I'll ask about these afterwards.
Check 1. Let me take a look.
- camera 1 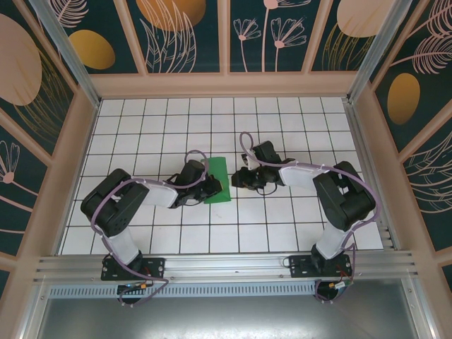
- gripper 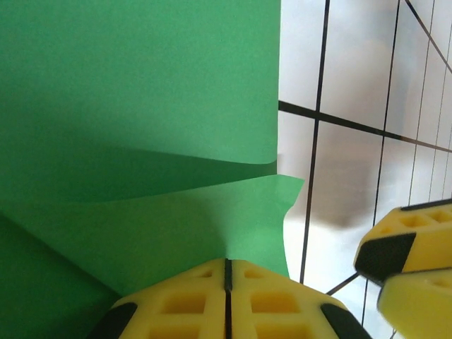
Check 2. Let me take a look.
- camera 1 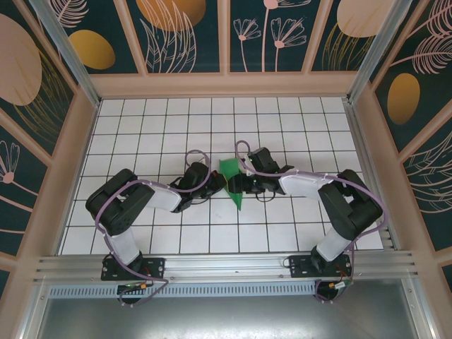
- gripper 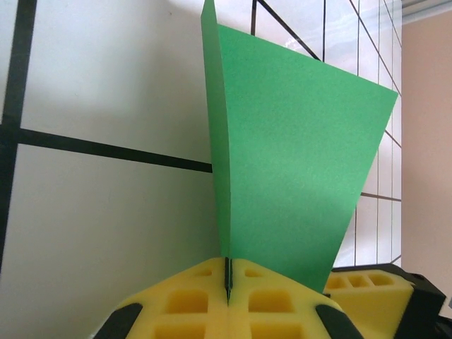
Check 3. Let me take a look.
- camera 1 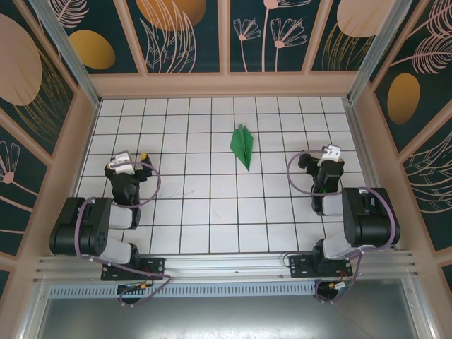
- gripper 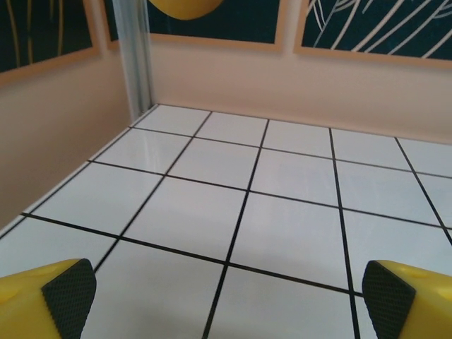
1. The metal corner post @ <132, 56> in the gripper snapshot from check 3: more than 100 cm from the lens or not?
No.
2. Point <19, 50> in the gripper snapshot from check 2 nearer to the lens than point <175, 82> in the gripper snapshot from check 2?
Yes.
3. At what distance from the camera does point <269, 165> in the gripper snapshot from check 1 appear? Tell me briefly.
Estimated at 11.1 cm.
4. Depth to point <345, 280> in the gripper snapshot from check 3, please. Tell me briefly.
Its depth is about 22.4 cm.
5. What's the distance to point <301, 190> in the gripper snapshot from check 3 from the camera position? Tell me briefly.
31.9 cm or so.
